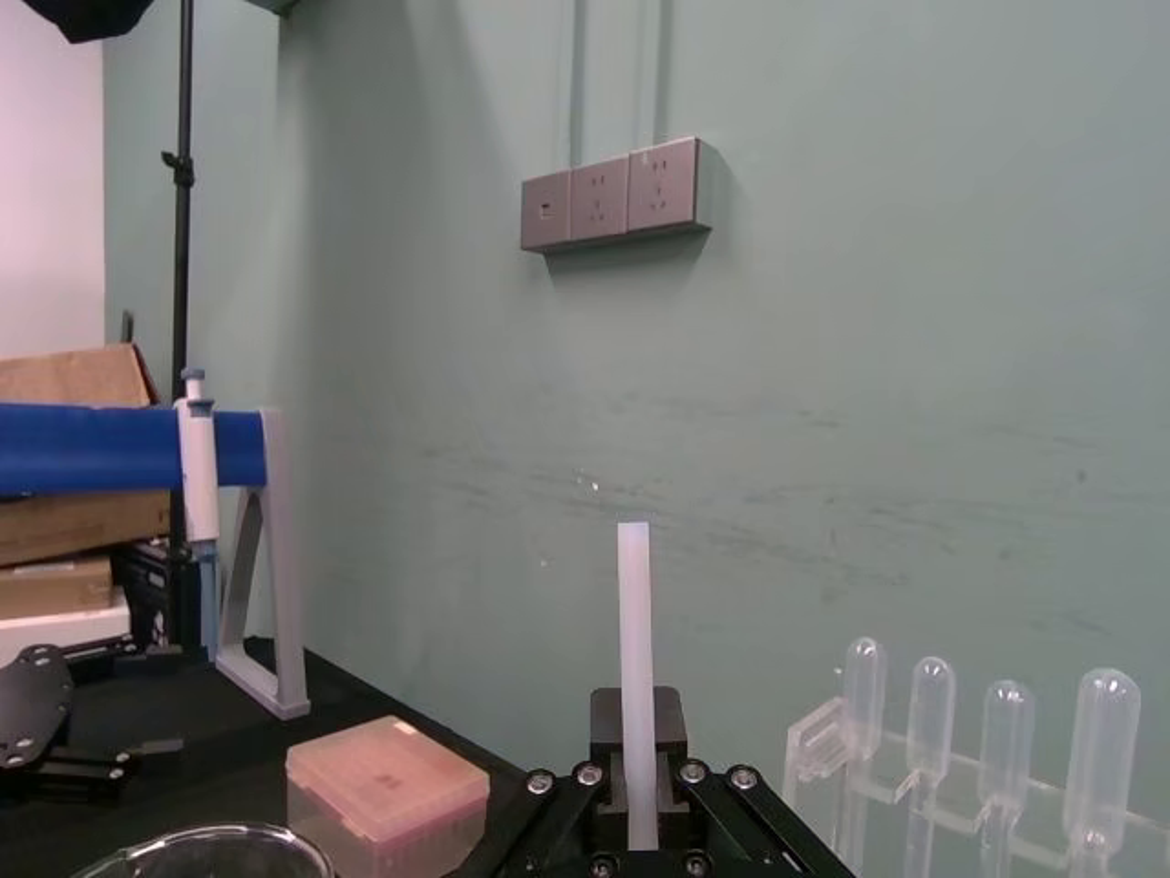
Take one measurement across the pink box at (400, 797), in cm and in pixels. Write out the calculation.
Actual size ≈ 13.5 cm
Opposite edges: (287, 797), (487, 797)
Apparent size = 487 − 287 = 200 px
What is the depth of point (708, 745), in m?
0.775
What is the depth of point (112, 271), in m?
2.294
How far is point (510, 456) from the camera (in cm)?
99.0
